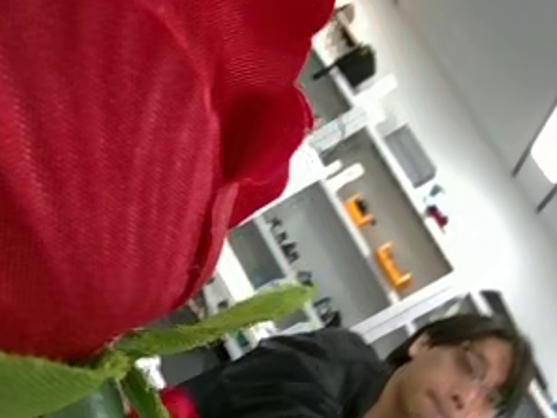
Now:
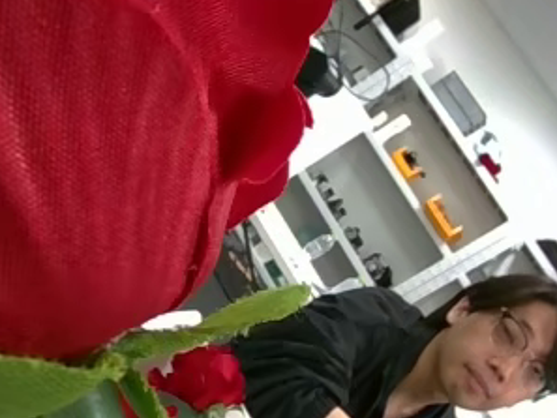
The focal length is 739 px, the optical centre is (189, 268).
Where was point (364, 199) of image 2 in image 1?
[316, 245]
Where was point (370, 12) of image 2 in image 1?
[328, 64]
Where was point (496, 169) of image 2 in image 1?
[443, 221]
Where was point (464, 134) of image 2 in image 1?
[414, 185]
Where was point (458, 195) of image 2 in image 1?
[407, 244]
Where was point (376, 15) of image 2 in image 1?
[333, 67]
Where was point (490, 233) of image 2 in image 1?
[436, 282]
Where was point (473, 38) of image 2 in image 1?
[425, 94]
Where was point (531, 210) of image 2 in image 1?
[476, 262]
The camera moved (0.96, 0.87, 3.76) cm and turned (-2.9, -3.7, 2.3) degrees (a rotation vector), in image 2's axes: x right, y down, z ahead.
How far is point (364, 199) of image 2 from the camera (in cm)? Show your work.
In image 1: (316, 245)
Lens distortion: small
Without the rotation = (316, 245) rotated by (2.9, 3.7, -2.3) degrees = (364, 201)
Disparity in y = 201 - 199 = 2 px, too small to triangulate
Estimated depth ≈ 569.6 cm
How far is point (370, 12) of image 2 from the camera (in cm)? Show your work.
In image 1: (328, 64)
Lens distortion: small
Without the rotation = (328, 64) rotated by (2.9, 3.7, -2.3) degrees = (371, 13)
Disparity in x = 371 - 370 = 1 px, too small to triangulate
Estimated depth ≈ 507.0 cm
